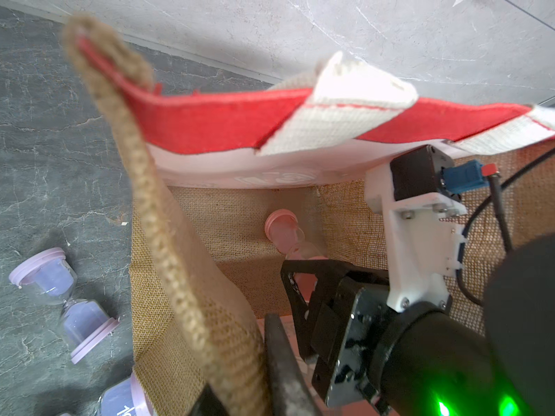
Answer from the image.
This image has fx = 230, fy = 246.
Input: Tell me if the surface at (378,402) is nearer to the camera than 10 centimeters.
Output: no
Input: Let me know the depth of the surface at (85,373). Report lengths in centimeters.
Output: 22.4 centimeters
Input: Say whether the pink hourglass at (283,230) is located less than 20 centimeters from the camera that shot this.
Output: no
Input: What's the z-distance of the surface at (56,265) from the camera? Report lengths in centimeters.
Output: 21.3 centimeters
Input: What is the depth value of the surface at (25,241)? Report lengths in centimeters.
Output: 22.7 centimeters
